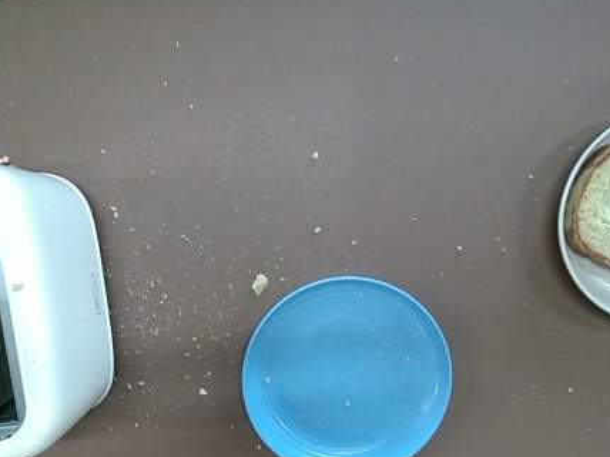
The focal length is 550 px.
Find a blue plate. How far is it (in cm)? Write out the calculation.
Pixel: (347, 375)
Endpoints: (243, 377), (451, 377)
Size in pixels = 451 - 243 = 208 px
Real size ≈ 19.8 cm
Distance = focal length · real size / size in pixels = 550 · 19.8 / 208 = 52.4 cm
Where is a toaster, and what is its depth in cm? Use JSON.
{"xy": [4, 238], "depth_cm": 37.6}
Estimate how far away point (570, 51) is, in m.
0.500
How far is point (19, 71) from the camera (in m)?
0.515
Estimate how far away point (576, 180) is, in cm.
50.8
